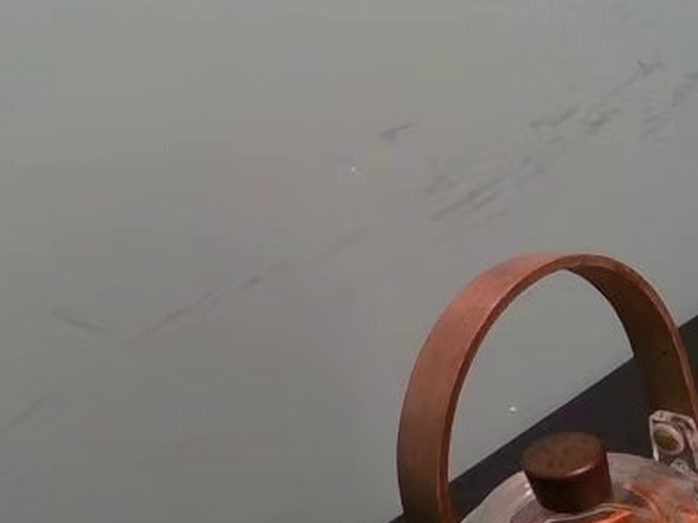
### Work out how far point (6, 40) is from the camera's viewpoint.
around 344 millimeters

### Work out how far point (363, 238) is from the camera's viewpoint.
around 425 millimeters

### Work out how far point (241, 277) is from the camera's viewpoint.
around 400 millimeters

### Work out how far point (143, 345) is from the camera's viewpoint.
around 385 millimeters

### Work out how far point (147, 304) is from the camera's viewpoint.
around 383 millimeters

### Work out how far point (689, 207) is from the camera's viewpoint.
around 518 millimeters

